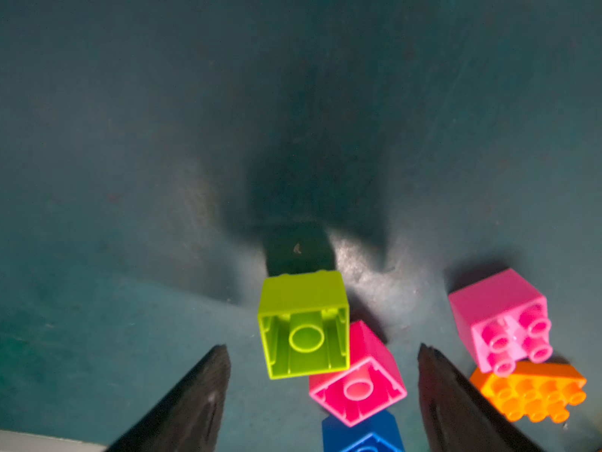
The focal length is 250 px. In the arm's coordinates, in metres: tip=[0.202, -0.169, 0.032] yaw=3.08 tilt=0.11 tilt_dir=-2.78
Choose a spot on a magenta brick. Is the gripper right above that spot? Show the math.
Magenta brick: at (359, 383)
Where the gripper would land: (325, 361)
Offset right in the picture ≈ 0.016 m
Offset up in the picture ≈ -0.023 m
Picture right, in the arm's axes = (cos(yaw), sin(yaw)) = (cos(3.08), sin(3.08)) = (-0.998, 0.062)
Picture up, in the arm's axes = (-sin(yaw), cos(yaw)) = (-0.062, -0.998)
Move = offset right × picture right + offset up × picture up = 0.016 × (-0.998, 0.062) + (-0.023) × (-0.062, -0.998) = (-0.015, 0.024) m
Target = tip + move = (0.202, -0.169) + (-0.015, 0.024) = (0.187, -0.145) m
Distance to move = √((-0.015)² + 0.024²) = 0.028 m
Lined up (within 0.02 m)? 0.028 ≥ 0.02, so no
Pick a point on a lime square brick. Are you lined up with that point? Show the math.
Lime square brick: at (304, 324)
Where the gripper would land: (325, 361)
Offset right in the picture ≈ -0.007 m
Offset up in the picture ≈ 0.017 m
Picture right, in the arm's axes = (cos(yaw), sin(yaw)) = (cos(3.08), sin(3.08)) = (-0.998, 0.062)
Picture up, in the arm's axes = (-sin(yaw), cos(yaw)) = (-0.062, -0.998)
Move = offset right × picture right + offset up × picture up = -0.007 × (-0.998, 0.062) + 0.017 × (-0.062, -0.998) = (0.006, -0.017) m
Target = tip + move = (0.202, -0.169) + (0.006, -0.017) = (0.208, -0.186) m
Distance to move = √(0.006² + (-0.017)²) = 0.018 m
Lined up (within 0.02 m)? 0.018 < 0.02, so yes
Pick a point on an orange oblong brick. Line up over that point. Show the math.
Orange oblong brick: at (531, 391)
Where the gripper would land: (325, 361)
Offset right in the picture ≈ 0.113 m
Offset up in the picture ≈ -0.051 m
Picture right, in the arm's axes = (cos(yaw), sin(yaw)) = (cos(3.08), sin(3.08)) = (-0.998, 0.062)
Picture up, in the arm's axes = (-sin(yaw), cos(yaw)) = (-0.062, -0.998)
Move = offset right × picture right + offset up × picture up = 0.113 × (-0.998, 0.062) + (-0.051) × (-0.062, -0.998) = (-0.110, 0.058) m
Target = tip + move = (0.202, -0.169) + (-0.110, 0.058) = (0.092, -0.111) m
Distance to move = √((-0.110)² + 0.058²) = 0.124 m
Lined up already (within 0.02 m)? 0.124 ≥ 0.02, so no
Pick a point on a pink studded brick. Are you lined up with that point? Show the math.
Pink studded brick: at (503, 313)
Where the gripper would land: (325, 361)
Offset right in the picture ≈ 0.073 m
Offset up in the picture ≈ 0.011 m
Picture right, in the arm's axes = (cos(yaw), sin(yaw)) = (cos(3.08), sin(3.08)) = (-0.998, 0.062)
Picture up, in the arm's axes = (-sin(yaw), cos(yaw)) = (-0.062, -0.998)
Move = offset right × picture right + offset up × picture up = 0.073 × (-0.998, 0.062) + 0.011 × (-0.062, -0.998) = (-0.074, -0.006) m
Target = tip + move = (0.202, -0.169) + (-0.074, -0.006) = (0.128, -0.175) m
Distance to move = √((-0.074)² + (-0.006)²) = 0.074 m
Lined up (within 0.02 m)? 0.074 ≥ 0.02, so no
